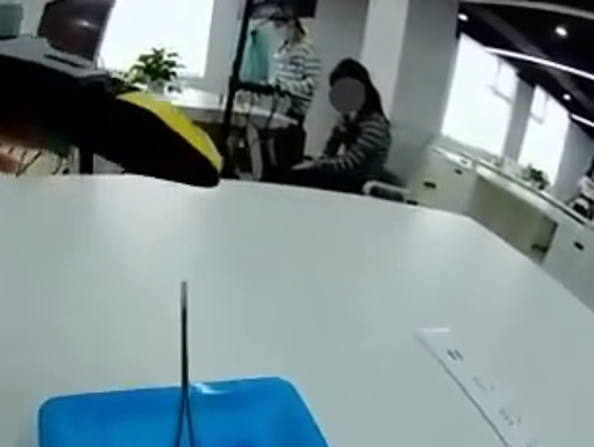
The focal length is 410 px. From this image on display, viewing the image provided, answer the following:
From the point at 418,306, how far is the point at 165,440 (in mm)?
338

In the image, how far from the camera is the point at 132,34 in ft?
12.134

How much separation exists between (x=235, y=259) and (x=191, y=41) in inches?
164.36

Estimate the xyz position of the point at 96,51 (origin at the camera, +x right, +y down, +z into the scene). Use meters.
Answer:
(-0.334, -0.337, 0.645)

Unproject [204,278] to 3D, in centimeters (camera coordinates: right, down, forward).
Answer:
(-8.5, 5.1, 37.2)

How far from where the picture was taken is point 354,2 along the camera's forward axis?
4.429 metres

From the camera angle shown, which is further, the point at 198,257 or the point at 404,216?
the point at 404,216

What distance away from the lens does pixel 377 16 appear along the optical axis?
4.110m

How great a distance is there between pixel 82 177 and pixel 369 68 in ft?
13.750

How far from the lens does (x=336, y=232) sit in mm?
595

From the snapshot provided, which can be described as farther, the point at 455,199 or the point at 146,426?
the point at 455,199

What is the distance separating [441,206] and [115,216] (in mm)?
3070

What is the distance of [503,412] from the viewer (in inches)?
11.90

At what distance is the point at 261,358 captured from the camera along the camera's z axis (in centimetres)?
28.6

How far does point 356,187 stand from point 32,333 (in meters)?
1.892

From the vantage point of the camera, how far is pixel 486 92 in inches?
193.62

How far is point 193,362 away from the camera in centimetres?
26.0

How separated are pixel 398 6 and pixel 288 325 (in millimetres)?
4409

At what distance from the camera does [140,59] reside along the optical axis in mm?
2849

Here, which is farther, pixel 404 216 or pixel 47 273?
pixel 404 216

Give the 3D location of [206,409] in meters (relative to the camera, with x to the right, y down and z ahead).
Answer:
(-0.041, 0.088, 0.177)

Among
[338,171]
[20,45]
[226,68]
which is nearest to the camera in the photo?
[20,45]

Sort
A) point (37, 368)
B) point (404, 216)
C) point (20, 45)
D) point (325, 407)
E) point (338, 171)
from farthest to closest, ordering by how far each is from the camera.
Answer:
point (338, 171), point (404, 216), point (325, 407), point (37, 368), point (20, 45)
